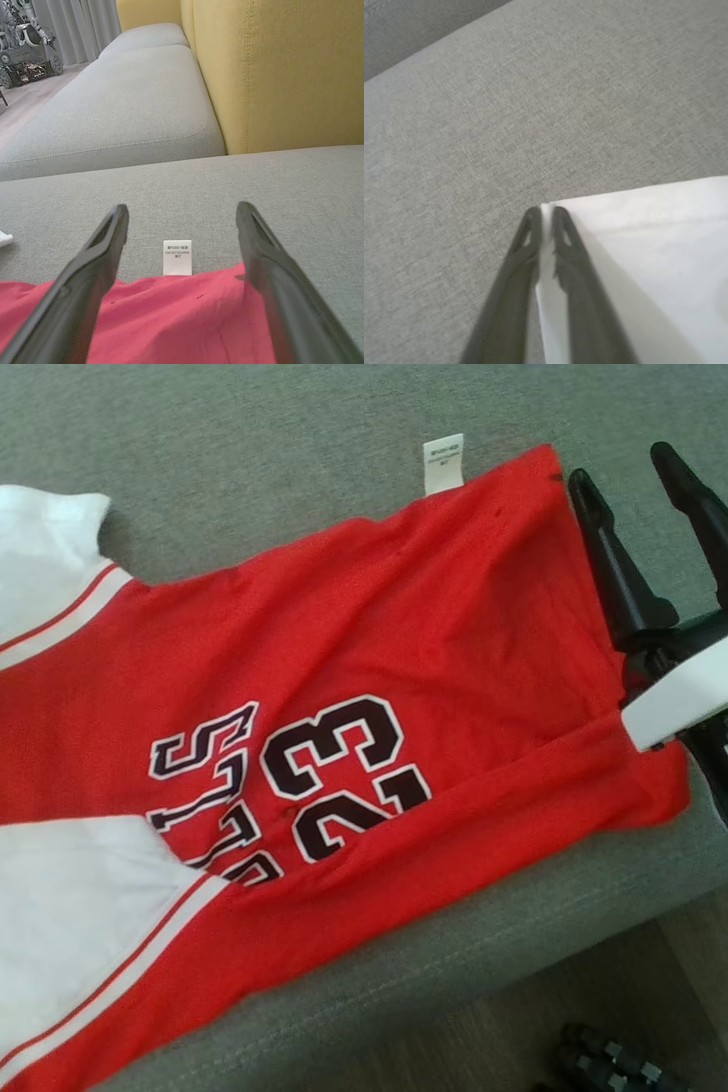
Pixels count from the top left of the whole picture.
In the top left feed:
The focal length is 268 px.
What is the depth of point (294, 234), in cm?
26.6
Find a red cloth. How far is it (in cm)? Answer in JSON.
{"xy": [156, 321], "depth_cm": 20.1}
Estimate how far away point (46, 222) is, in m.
0.331
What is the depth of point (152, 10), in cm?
239.2
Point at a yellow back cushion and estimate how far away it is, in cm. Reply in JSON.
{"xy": [297, 55], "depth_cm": 43.0}
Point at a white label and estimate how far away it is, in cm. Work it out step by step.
Pixel: (177, 256)
Opposite edges: (162, 257), (192, 257)
Apparent size = 192 − 162 = 30 px
Physical size ≈ 2.6 cm
Depth = focal length × physical size ÷ apparent size = 268 × 2.6 ÷ 30 = 23.2 cm
